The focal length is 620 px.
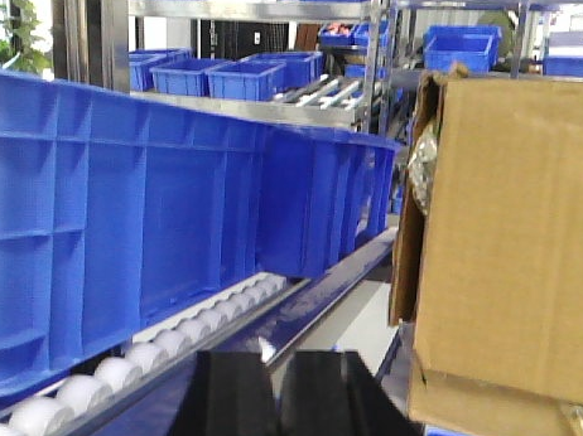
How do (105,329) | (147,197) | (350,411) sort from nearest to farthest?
(350,411)
(105,329)
(147,197)

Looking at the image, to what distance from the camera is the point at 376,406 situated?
0.094m

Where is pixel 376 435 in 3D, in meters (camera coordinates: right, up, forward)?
(0.012, -0.030, 0.086)

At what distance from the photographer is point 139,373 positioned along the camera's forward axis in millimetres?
407

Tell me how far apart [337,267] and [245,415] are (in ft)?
1.887

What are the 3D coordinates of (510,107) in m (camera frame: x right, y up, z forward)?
(0.113, 0.057, 0.326)

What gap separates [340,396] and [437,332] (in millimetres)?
254

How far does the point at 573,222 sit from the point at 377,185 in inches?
25.41

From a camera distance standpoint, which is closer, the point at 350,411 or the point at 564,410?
the point at 350,411

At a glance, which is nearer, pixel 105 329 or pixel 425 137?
pixel 425 137

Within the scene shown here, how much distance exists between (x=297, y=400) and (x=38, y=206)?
10.48 inches

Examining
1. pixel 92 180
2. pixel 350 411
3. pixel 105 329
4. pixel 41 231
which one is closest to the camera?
pixel 350 411

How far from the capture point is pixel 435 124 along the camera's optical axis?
35.5 cm

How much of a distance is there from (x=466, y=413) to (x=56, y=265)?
24.2 centimetres

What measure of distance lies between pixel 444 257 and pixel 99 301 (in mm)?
212

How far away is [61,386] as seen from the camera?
36.5cm

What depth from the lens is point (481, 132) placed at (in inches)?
13.03

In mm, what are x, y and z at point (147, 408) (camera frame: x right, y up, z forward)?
(-67, -90, 290)

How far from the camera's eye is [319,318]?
480 millimetres

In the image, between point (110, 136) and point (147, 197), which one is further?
point (147, 197)

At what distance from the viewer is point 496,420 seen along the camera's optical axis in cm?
34.1

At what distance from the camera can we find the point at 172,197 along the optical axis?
0.467 meters

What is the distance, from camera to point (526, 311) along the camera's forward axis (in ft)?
1.066
